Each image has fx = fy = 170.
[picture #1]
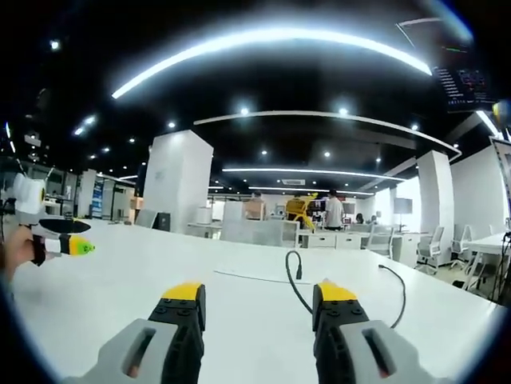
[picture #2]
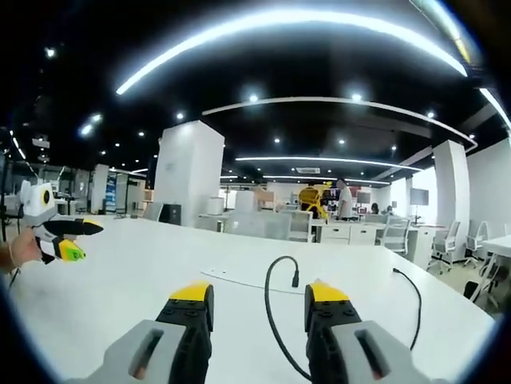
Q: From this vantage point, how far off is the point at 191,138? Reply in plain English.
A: The photo places the point at 191,138 at a depth of 2.77 m.
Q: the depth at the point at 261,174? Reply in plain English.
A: Along the camera's viewing axis, the point at 261,174 is 5.20 m out.
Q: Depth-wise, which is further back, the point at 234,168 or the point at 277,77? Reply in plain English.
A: Between the point at 234,168 and the point at 277,77, the more distant from the lens is the point at 234,168.
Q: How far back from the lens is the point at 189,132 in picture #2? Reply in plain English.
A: The estimated depth of the point at 189,132 in picture #2 from the camera is 2.78 m.
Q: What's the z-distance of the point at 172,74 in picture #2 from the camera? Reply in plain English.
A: By my estimate, the point at 172,74 in picture #2 is 1.80 m from the camera.
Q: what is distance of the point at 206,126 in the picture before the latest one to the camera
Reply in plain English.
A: Looking through the camera, the point at 206,126 in the picture before the latest one is about 3.33 m away.
